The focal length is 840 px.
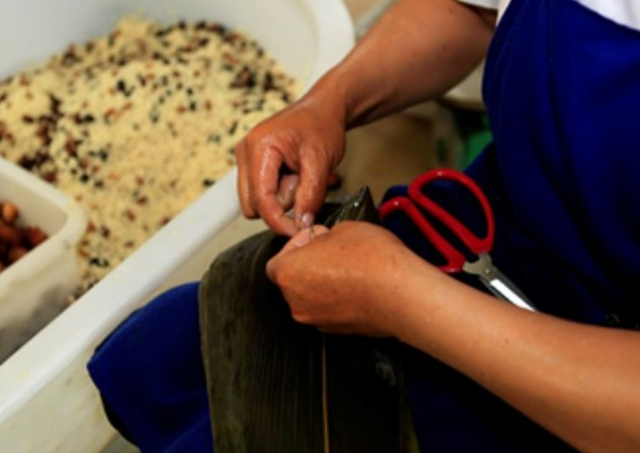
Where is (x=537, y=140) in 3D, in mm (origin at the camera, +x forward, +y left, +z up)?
(784, -203, 80)

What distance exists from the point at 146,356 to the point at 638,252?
488mm

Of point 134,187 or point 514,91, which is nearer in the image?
point 514,91

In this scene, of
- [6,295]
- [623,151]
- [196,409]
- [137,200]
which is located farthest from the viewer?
[137,200]

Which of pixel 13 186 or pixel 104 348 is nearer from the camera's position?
pixel 104 348

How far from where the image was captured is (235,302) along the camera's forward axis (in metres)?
0.86

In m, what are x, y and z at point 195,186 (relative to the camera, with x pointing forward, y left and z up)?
(1.41, 0.21, 0.07)

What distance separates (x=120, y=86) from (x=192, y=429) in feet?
2.91

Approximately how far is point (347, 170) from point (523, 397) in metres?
0.86

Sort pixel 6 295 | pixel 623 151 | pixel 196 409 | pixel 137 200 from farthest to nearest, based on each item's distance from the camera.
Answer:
pixel 137 200
pixel 6 295
pixel 196 409
pixel 623 151

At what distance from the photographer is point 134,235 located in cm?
136

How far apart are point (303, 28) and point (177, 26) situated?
34cm

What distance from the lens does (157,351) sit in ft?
2.85

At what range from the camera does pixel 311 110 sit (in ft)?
3.21

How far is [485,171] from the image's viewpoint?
0.93 meters

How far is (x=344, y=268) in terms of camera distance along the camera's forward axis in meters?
0.74

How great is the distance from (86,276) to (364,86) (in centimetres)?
55

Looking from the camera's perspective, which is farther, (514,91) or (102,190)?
(102,190)

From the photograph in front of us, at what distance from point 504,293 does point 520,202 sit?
0.09 meters

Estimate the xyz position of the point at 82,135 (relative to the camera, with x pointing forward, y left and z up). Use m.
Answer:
(1.49, 0.42, 0.16)

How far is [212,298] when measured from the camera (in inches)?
34.1

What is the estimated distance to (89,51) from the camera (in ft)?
5.42

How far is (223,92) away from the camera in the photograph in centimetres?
154
